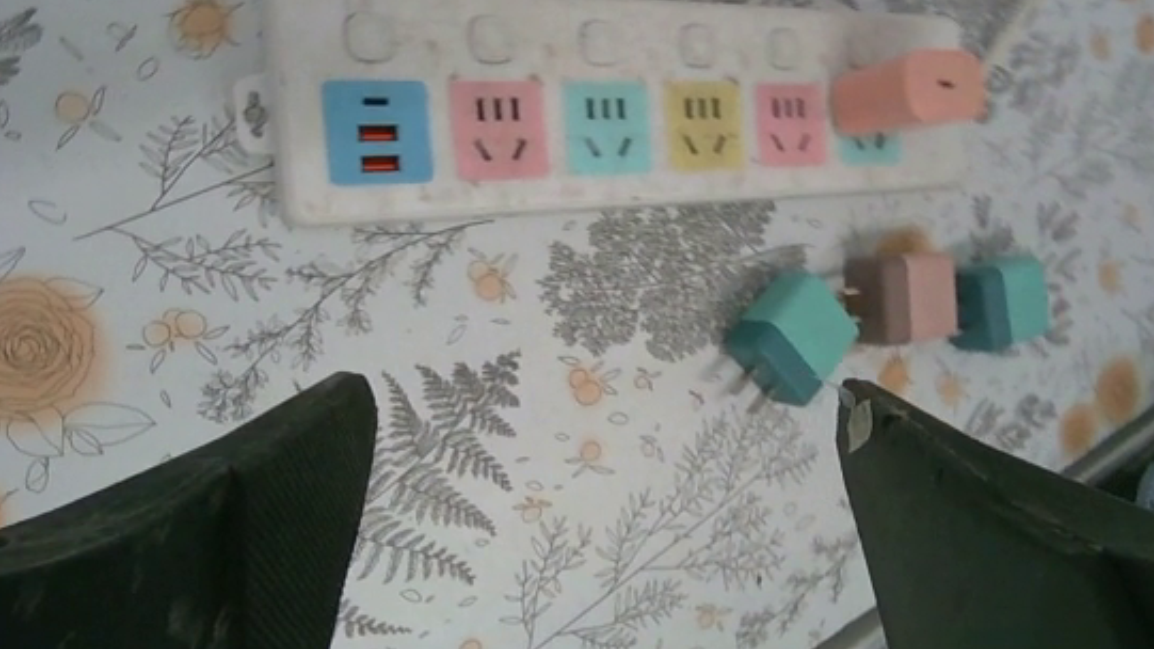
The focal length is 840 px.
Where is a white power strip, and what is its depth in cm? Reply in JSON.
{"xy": [406, 103], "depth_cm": 27.8}
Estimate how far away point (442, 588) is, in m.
0.32
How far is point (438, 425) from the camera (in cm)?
31.5
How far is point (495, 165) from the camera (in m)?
0.29
